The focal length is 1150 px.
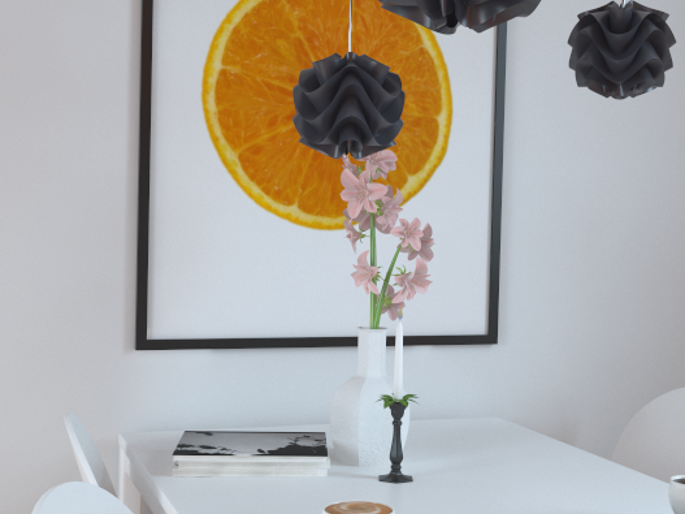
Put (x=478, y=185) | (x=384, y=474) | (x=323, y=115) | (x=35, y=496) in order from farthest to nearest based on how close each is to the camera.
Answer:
(x=478, y=185) → (x=35, y=496) → (x=384, y=474) → (x=323, y=115)

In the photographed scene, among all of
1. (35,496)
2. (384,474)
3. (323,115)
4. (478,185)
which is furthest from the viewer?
(478,185)

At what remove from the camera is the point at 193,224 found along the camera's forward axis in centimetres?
235

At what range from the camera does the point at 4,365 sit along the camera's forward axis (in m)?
2.26

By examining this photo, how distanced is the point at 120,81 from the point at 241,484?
87 centimetres

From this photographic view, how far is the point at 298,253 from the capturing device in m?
2.42

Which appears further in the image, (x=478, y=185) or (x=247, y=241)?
(x=478, y=185)

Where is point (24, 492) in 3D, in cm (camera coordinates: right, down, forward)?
(-62, 46, 228)

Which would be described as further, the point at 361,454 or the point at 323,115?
the point at 361,454

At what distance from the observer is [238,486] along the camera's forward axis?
1.87 meters

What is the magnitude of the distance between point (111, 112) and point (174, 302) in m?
0.40

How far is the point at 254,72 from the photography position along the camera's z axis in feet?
7.79

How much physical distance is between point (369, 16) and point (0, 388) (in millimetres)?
1066

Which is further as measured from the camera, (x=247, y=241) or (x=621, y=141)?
(x=621, y=141)

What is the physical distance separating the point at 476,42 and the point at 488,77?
0.08m

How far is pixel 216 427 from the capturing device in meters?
2.39

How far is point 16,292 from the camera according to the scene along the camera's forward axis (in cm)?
226

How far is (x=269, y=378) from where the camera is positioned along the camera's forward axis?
7.96ft

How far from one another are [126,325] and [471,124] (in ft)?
2.82

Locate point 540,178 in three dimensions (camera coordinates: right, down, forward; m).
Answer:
(0.45, -0.18, 2.61)

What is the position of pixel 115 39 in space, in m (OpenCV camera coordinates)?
(-0.45, -0.43, 2.30)

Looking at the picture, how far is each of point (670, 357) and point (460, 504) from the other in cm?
114

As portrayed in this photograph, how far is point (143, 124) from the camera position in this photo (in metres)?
2.30
